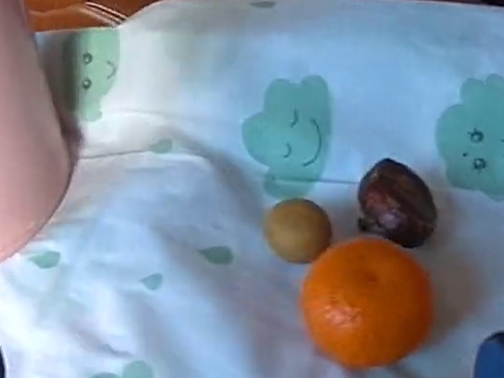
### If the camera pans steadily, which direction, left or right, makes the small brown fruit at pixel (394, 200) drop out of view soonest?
left

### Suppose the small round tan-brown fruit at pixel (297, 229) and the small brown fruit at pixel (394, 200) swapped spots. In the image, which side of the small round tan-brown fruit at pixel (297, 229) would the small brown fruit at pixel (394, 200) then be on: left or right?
left

